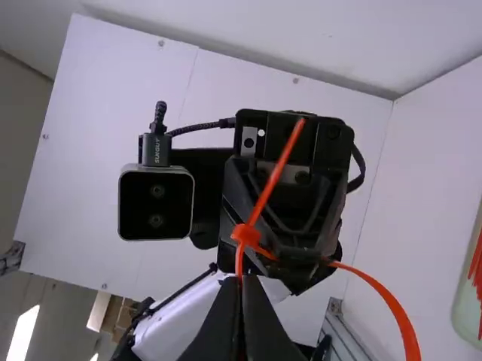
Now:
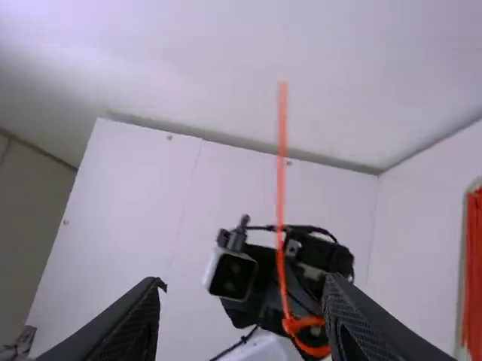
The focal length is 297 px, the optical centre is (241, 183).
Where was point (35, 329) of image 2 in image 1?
[24, 244]
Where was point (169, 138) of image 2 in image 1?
[161, 43]
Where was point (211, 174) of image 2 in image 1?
[207, 89]
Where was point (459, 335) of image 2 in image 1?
[467, 268]
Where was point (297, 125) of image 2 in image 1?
[311, 30]
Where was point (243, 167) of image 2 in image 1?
[244, 82]
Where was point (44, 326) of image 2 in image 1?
[33, 241]
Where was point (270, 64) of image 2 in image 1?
out of view
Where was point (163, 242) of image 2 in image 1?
hidden
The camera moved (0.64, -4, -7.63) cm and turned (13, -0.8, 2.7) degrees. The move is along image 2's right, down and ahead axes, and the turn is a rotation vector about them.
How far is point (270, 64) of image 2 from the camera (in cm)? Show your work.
Match in image 1: out of view, so can't triangulate
Depth ≈ 60.8 cm
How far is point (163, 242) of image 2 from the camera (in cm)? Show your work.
Match in image 1: hidden, so can't triangulate
Depth ≈ 92.3 cm
